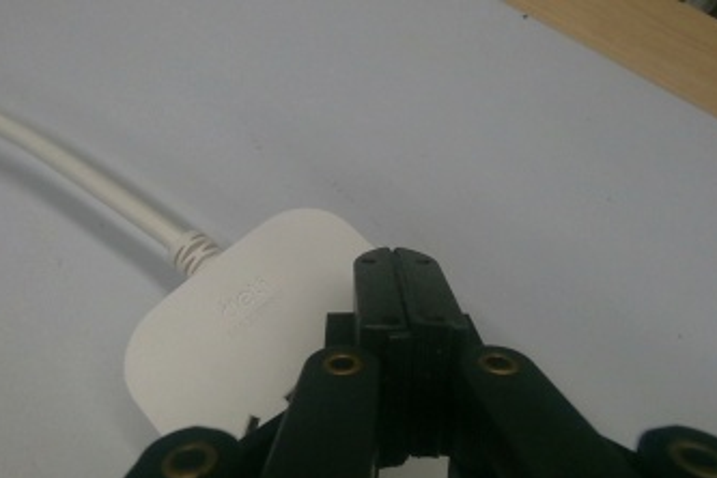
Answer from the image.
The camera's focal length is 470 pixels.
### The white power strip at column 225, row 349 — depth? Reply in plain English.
It's about 109 millimeters away.

